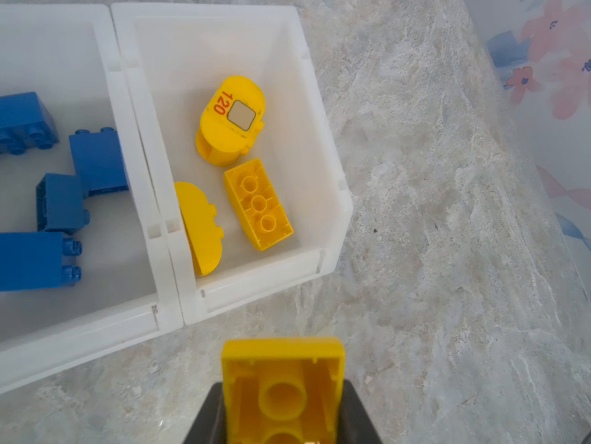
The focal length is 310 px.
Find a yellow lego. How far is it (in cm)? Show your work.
Location: (282, 374)
Endpoints: (226, 414), (337, 414)
Apparent span = 337 - 226 = 111 px
Physical span ~ 2.9 cm
Depth = focal length * physical span / apparent span = 310 * 2.9 / 111 = 8.1 cm
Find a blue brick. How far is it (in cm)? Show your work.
Location: (98, 161)
Endpoints: (92, 133), (104, 193)
Apparent span = sqrt((104 - 92)**2 + (193 - 133)**2) = 61 px
Physical span ~ 4.1 cm
Depth = focal length * physical span / apparent span = 310 * 4.1 / 61 = 20.8 cm
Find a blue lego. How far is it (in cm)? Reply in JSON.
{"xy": [24, 263], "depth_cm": 18.1}
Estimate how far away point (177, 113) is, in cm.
25.8
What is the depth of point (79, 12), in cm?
17.1
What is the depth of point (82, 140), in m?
0.216
